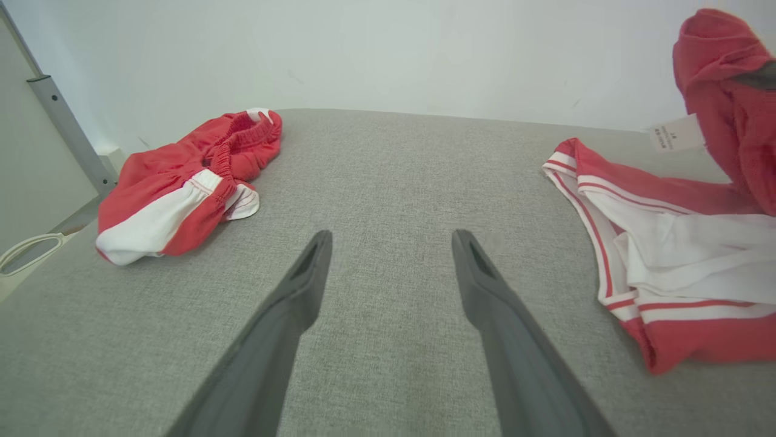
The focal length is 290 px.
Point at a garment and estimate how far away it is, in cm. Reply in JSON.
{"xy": [184, 190], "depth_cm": 21.3}
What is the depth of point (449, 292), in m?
0.195
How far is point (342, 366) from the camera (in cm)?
16.7
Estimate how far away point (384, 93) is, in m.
0.613
